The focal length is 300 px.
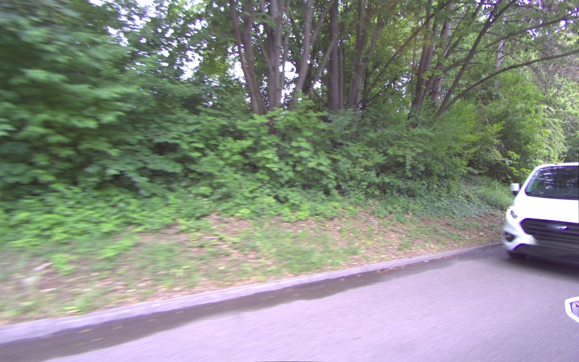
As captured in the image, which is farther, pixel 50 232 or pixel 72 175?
pixel 72 175

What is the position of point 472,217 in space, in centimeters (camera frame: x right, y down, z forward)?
(543, 99, 893)

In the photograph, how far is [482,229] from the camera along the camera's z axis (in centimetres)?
835

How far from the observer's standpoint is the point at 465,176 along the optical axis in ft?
42.6

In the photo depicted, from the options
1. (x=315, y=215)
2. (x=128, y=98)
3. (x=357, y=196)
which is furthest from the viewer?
(x=357, y=196)

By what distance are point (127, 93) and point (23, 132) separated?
1.37m

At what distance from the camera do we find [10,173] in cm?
410

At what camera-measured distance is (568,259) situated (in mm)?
5806

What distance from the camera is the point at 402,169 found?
8.97 metres

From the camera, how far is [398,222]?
7.41 metres

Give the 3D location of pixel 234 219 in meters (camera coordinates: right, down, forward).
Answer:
(-1.10, 0.67, 5.68)

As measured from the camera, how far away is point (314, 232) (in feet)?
19.5

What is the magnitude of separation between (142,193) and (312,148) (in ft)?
15.0

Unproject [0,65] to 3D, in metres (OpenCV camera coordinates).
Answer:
(-3.49, -1.35, 3.56)

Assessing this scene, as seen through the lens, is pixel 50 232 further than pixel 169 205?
No

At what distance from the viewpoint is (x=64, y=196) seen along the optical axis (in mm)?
4656

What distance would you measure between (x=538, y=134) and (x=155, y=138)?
50.4 ft

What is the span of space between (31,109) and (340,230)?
5.42 metres

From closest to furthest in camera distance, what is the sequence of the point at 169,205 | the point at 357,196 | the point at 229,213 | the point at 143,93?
the point at 143,93
the point at 169,205
the point at 229,213
the point at 357,196

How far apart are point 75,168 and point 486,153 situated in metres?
14.6

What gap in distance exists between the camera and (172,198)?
5.55 meters

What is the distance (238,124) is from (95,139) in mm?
2930

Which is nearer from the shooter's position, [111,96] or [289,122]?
[111,96]
